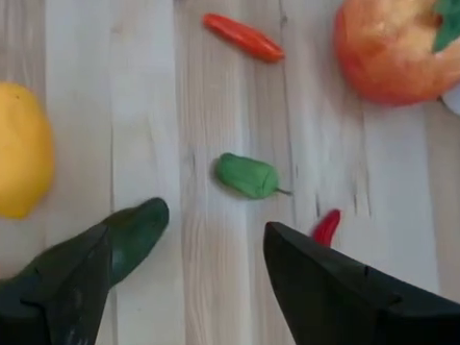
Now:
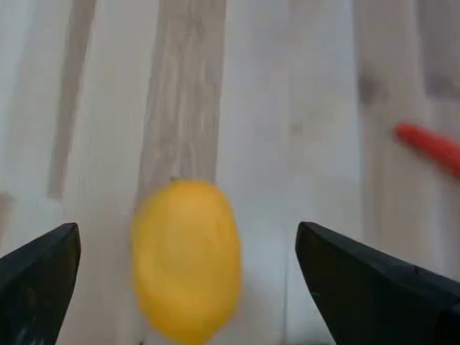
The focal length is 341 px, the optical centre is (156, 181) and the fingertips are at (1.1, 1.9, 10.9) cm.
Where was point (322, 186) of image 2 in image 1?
[140, 77]
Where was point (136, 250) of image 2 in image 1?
out of view
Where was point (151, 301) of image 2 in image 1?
out of view
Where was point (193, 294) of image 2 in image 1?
out of view
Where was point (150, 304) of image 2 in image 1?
out of view
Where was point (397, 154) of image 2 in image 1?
[206, 40]
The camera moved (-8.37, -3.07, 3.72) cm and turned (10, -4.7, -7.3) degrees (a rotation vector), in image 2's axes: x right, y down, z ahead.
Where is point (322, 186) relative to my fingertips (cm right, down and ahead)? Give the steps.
Match in image 1: (140, 77)
Lens distortion: small
Corrected for the turn = (140, 77) rotated by (-10, 4.7, 7.3) degrees = (177, 140)
Shift in x = 177 - 322 = -145 px
Pixels from centre = 177 - 156 = 21 px
Depth = (focal length * move right - pixels from centre * move ahead) / shift = (341 * (-8.37) - 21 * 3.72) / (-145) = (-2854.17 - 78.12) / (-145) = -2932.29 / (-145) = 20.2 cm
Right of the camera = (x - centre x) * depth / focal length = (322 - 156) * 20.2 / 341 = 9.8 cm
Down from the camera = (y - centre y) * depth / focal length = (186 - 181) * 20.2 / 341 = 0.3 cm
Offset = (right, down, depth) - fingertips = (9.8, 0.3, 20.2) - (1.1, 1.9, 10.9) = (8.7, -1.6, 9.3) cm
Between the fingers? no
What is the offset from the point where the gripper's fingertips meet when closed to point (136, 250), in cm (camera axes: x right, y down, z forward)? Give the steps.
Match in image 1: out of view, so can't triangulate
Estimated depth ≈ 15.0 cm
Right of the camera = (x - centre x) * depth / focal length = (136 - 156) * 15.0 / 341 = -0.9 cm
Down from the camera = (y - centre y) * depth / focal length = (250 - 181) * 15.0 / 341 = 3.0 cm
Offset = (right, down, depth) - fingertips = (-0.9, 3.0, 15.0) - (1.1, 1.9, 10.9) = (-2.0, 1.1, 4.1) cm
Between the fingers? no
